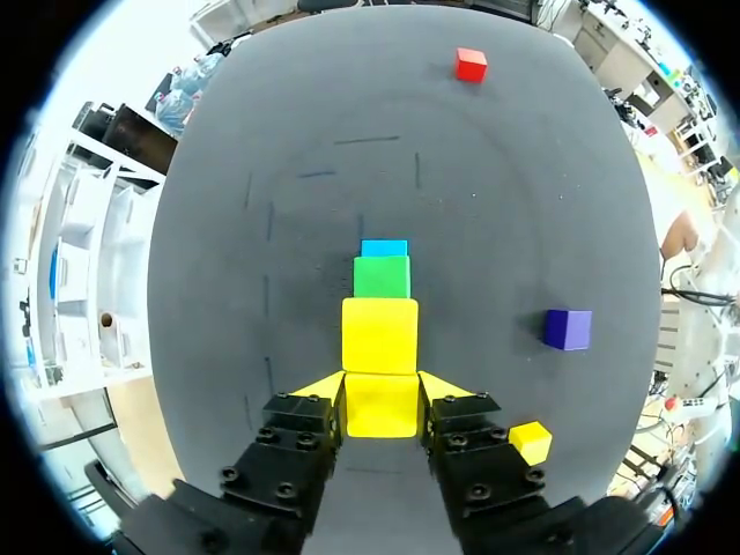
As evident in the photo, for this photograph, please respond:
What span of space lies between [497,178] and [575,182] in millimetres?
97

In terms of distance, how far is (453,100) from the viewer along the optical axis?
0.190 m

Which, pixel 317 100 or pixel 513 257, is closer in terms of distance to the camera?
pixel 513 257

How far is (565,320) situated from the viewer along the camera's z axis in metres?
0.143

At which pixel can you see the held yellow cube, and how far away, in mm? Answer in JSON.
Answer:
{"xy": [382, 405], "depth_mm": 92}

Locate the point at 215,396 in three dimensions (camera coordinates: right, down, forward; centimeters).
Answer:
(-17.5, 12.0, 19.3)

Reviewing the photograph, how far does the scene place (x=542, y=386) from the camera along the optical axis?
0.166 metres

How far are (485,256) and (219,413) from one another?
0.995ft

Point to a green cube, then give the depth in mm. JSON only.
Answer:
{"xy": [382, 279], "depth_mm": 124}

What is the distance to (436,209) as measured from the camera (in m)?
0.185

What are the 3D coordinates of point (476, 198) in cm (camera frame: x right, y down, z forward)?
(7.9, -7.0, 18.2)

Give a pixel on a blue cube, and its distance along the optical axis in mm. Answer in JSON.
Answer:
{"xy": [384, 249], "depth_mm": 156}

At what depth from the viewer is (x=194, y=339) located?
0.653ft

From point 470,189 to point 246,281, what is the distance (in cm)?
21.0

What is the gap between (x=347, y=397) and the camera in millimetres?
92

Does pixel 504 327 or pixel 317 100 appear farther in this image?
pixel 317 100

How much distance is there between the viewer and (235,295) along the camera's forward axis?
0.645 ft

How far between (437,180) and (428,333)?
0.405 ft

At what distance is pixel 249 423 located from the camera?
18.8 cm

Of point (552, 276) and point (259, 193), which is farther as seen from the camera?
point (259, 193)
